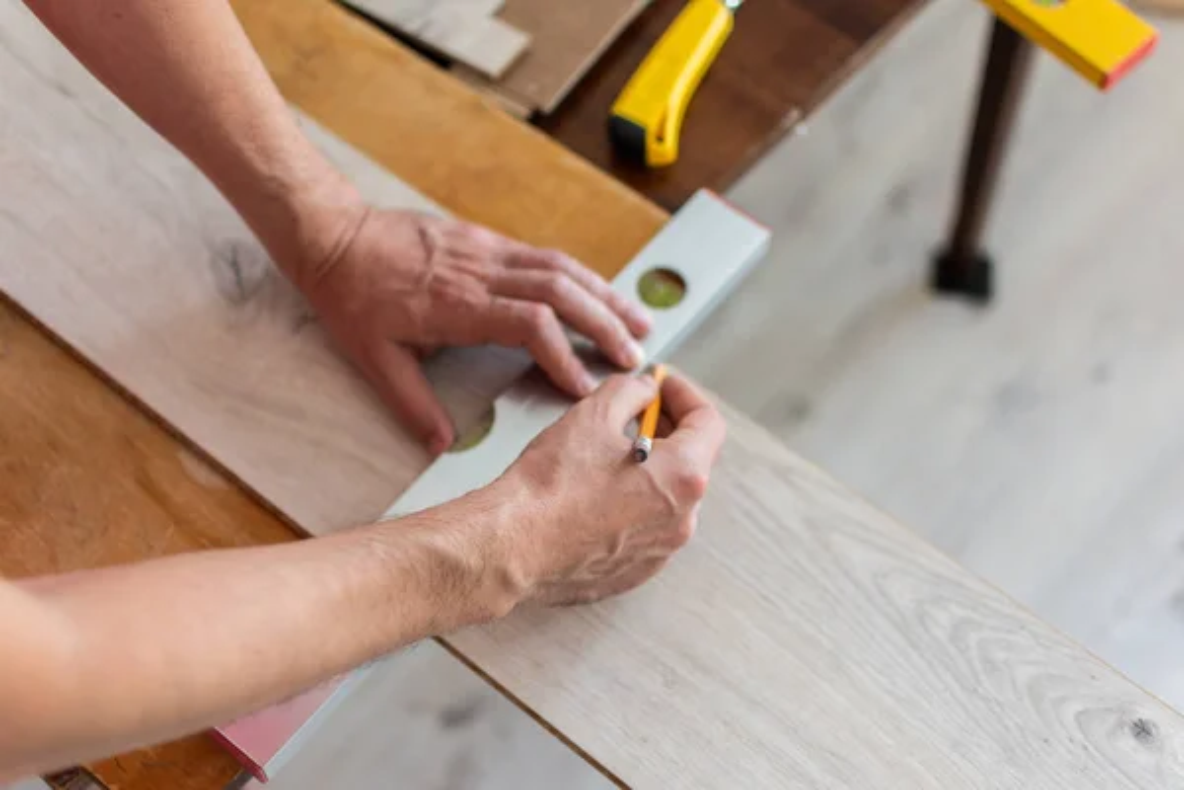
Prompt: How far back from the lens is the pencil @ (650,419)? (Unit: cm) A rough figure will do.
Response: approximately 89 cm

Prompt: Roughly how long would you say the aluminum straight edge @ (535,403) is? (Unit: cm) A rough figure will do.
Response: approximately 41 cm

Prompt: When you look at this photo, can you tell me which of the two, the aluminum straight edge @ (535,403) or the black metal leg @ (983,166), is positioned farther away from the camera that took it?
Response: the black metal leg

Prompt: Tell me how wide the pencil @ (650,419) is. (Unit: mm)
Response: approximately 7 mm

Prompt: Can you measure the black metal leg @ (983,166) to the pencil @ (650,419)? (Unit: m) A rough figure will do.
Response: approximately 0.48 m

